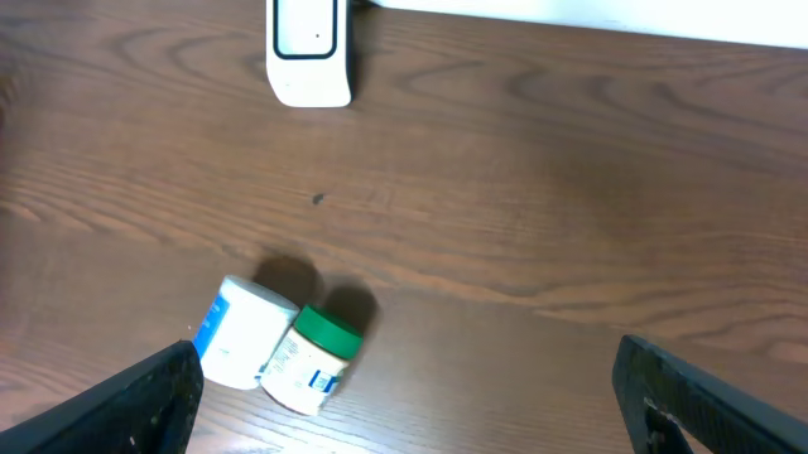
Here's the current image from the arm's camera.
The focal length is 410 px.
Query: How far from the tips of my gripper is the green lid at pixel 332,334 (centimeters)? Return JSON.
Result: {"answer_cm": 29.9}
